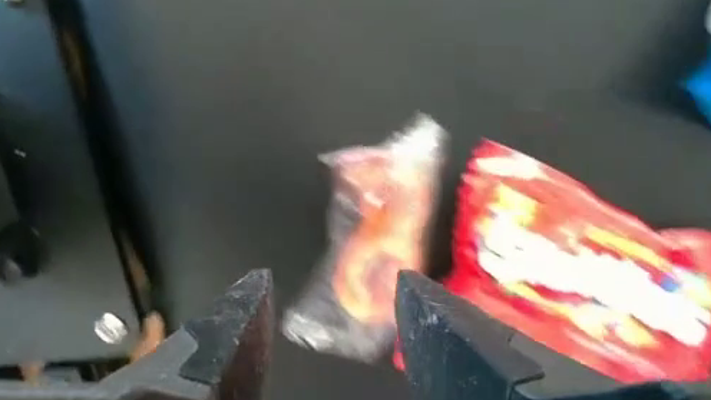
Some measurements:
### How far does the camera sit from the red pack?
128 millimetres.

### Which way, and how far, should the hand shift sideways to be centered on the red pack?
Right by 78 millimetres.

